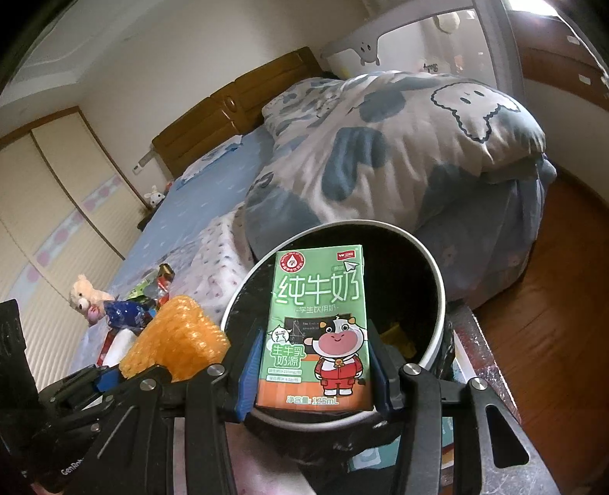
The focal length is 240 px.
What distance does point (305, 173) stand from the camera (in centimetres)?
37.0

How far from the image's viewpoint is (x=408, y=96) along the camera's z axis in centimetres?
34.2

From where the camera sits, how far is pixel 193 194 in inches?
50.20

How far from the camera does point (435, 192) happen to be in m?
0.283

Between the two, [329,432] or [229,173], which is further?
[229,173]

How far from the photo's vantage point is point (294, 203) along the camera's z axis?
346 millimetres

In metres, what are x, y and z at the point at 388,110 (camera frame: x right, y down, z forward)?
(0.141, -0.237, 0.342)

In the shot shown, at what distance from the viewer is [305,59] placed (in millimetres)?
1703

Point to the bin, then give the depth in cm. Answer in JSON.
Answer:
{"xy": [437, 276], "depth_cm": 15.0}

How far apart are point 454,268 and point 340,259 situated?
41.3 cm

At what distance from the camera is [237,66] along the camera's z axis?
169.6cm

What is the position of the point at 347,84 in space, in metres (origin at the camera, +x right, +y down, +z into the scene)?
(0.184, -0.734, 0.876)

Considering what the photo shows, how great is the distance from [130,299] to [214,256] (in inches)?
7.25

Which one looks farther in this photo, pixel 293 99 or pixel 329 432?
pixel 293 99

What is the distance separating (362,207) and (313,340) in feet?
0.801

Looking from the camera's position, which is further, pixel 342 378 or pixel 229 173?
pixel 229 173

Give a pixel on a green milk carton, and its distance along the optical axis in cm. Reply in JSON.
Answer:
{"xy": [317, 330], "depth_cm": 9.8}

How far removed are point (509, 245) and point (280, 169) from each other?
52.6 cm

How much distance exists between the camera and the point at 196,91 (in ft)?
5.782
